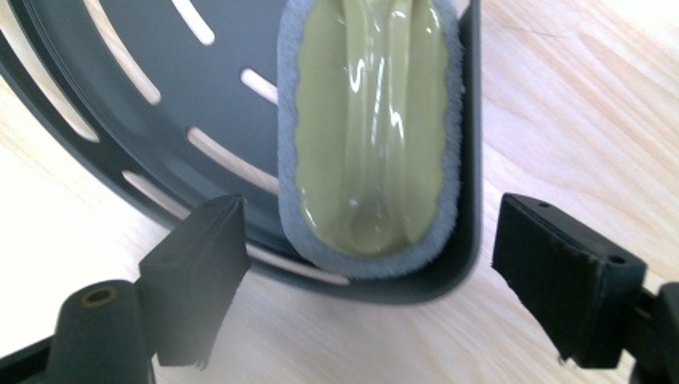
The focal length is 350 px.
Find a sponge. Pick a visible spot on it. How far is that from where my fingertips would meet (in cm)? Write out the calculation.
Where the fingertips would meet: at (366, 218), depth ~ 11.2 cm
Sponge: at (370, 52), depth ~ 13.5 cm
Forward = object depth - fingertip depth = 13.5 - 11.2 = 2.3 cm
Right of the fingertips ~ 0.4 cm
Down from the fingertips ~ -6.3 cm
Total distance = sqrt(forward**2 + right**2 + down**2) = sqrt(2.3**2 + 0.4**2 + (-6.3)**2) = 6.7 cm
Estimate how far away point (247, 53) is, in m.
0.174
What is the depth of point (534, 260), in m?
0.081
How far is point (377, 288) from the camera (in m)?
0.155
